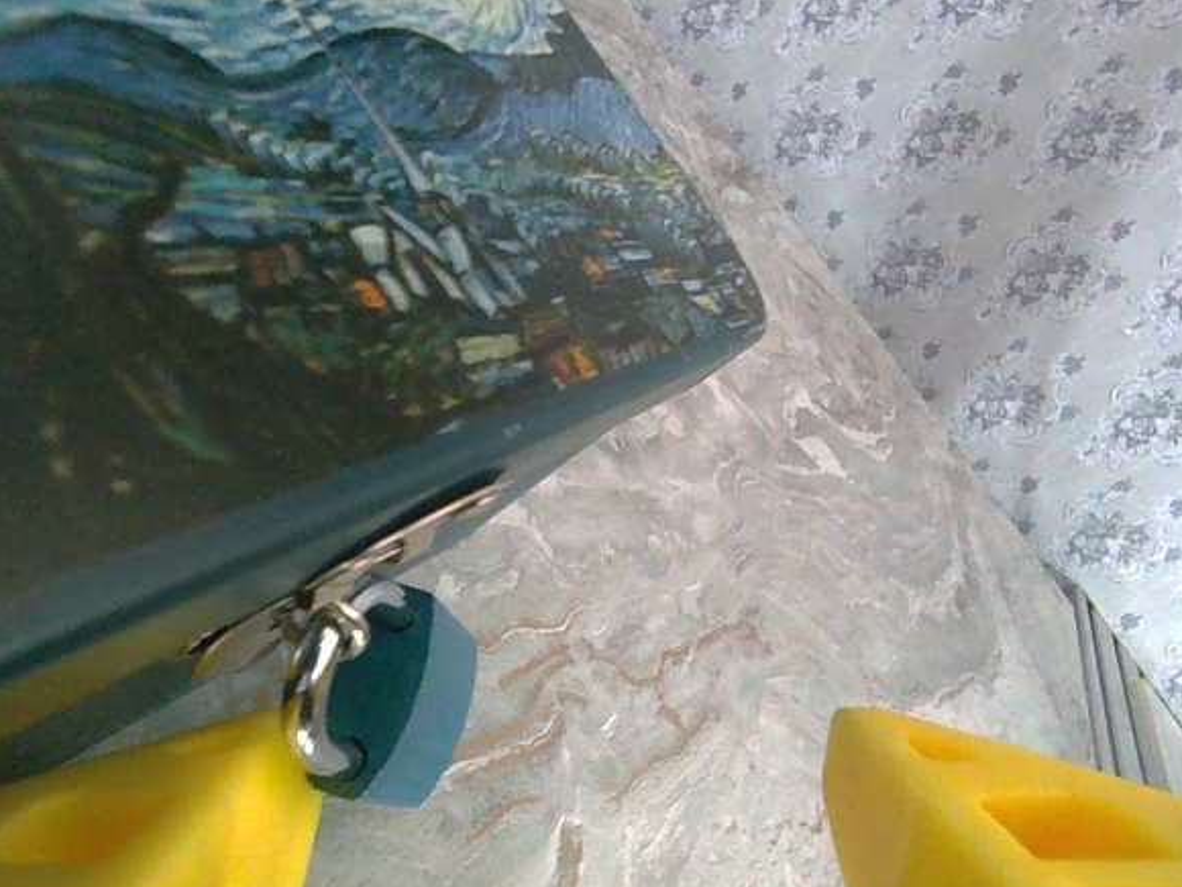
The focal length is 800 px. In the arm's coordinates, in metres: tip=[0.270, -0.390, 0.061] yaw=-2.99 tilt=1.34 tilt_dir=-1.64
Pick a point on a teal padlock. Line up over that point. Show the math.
Teal padlock: pixel (398, 696)
Going straight down, the gripper lands at: (371, 851)
Offset right in the picture ≈ -0.020 m, after correcting for the viewing angle (in raw pixels, the point is right of the landing spot)
Offset up in the picture ≈ 0.002 m
Picture right, in the arm's axes = (cos(yaw), sin(yaw)) = (cos(-2.99), sin(-2.99)) = (-0.989, -0.151)
Picture up, in the arm's axes = (-sin(yaw), cos(yaw)) = (0.151, -0.989)
Move = offset right × picture right + offset up × picture up = -0.020 × (-0.989, -0.151) + 0.002 × (0.151, -0.989) = (0.020, 0.001) m
Target = tip + move = (0.270, -0.390) + (0.020, 0.001) = (0.290, -0.389) m
Length of the move = √(0.020² + 0.001²) = 0.02002 m
Lined up already (within 0.02 m)? 0.02002 ≥ 0.02, so no
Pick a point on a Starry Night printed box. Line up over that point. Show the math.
Starry Night printed box: pixel (306, 268)
Going straight down, the gripper lands at: (371, 851)
Offset right in the picture ≈ -0.055 m
Offset up in the picture ≈ 0.004 m
Picture right, in the arm's axes = (cos(yaw), sin(yaw)) = (cos(-2.99), sin(-2.99)) = (-0.989, -0.151)
Picture up, in the arm's axes = (-sin(yaw), cos(yaw)) = (0.151, -0.989)
Move = offset right × picture right + offset up × picture up = -0.055 × (-0.989, -0.151) + 0.004 × (0.151, -0.989) = (0.055, 0.004) m
Target = tip + move = (0.270, -0.390) + (0.055, 0.004) = (0.325, -0.386) m
Length of the move = √(0.055² + 0.004²) = 0.055 m
Lined up already (within 0.02 m)? 0.055 ≥ 0.02, so no
